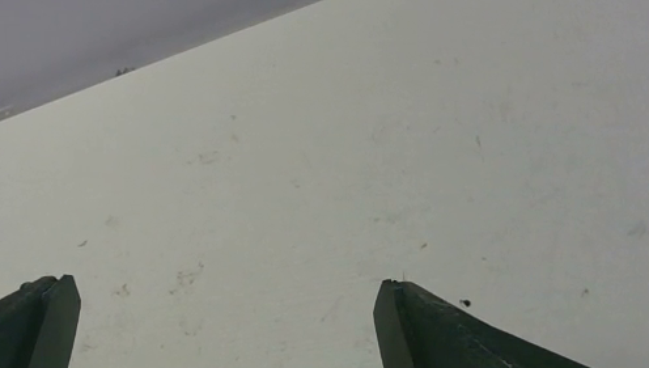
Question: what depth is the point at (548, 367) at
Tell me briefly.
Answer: Estimated at 92 mm.

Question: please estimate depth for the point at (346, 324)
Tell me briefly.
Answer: It's roughly 408 mm from the lens.

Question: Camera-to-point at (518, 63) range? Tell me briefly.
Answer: I'd estimate 513 mm.

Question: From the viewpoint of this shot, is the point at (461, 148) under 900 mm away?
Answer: yes

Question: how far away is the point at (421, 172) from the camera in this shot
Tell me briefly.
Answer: 473 mm or so.

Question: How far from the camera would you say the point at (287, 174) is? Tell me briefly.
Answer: 522 mm.

